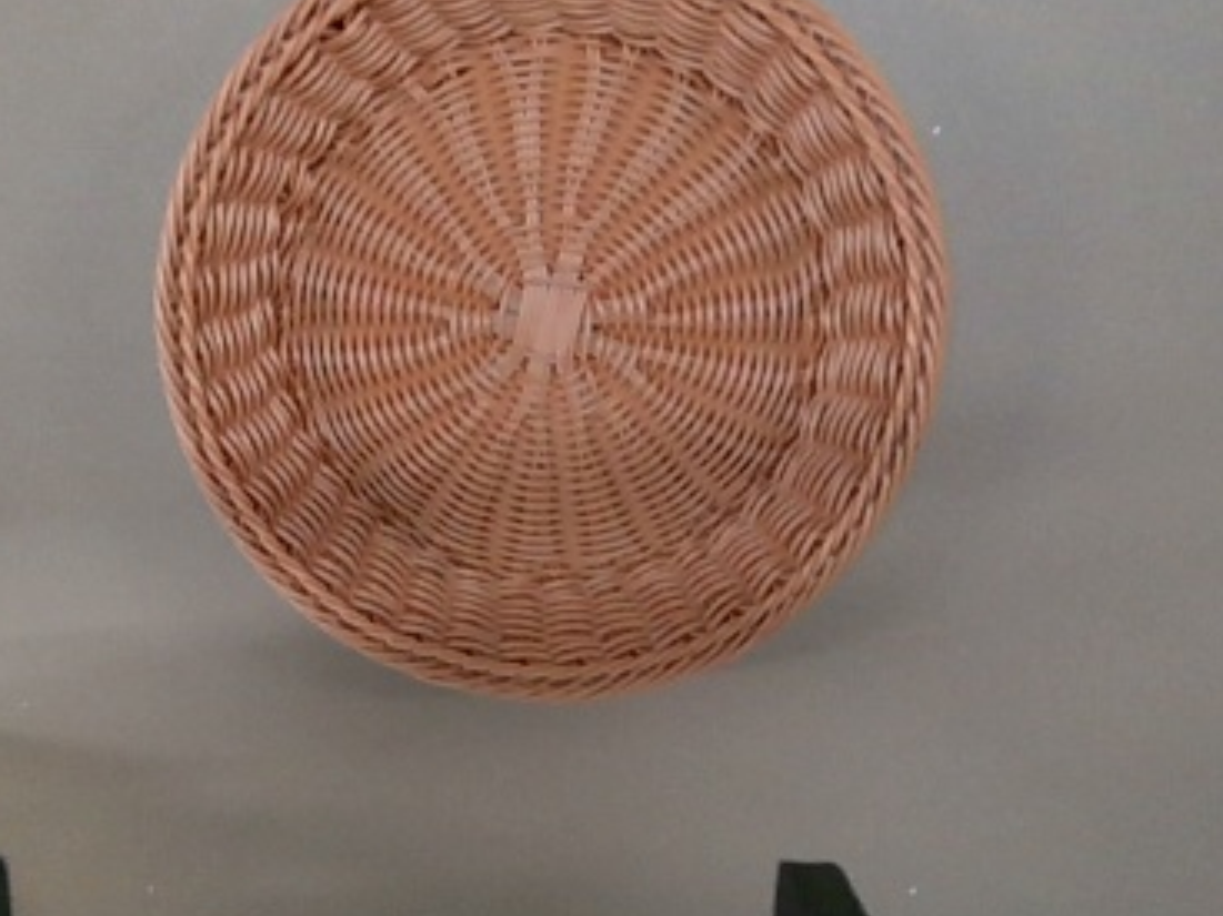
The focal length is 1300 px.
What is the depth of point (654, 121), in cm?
50.2
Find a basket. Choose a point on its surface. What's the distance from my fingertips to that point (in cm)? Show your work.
Where the fingertips would meet: at (403, 881), depth ≈ 16.3 cm
Basket: at (551, 281), depth ≈ 51.7 cm
Ahead = object depth - fingertip depth = 51.7 - 16.3 = 35.4 cm
Right of the fingertips ≈ 3.3 cm
Down from the fingertips ≈ -12.7 cm
Straight-line distance = √(ahead² + right² + down²) = √(35.4² + 3.3² + (-12.7)²) = 37.8 cm
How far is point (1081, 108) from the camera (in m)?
0.492
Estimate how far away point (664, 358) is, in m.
0.519
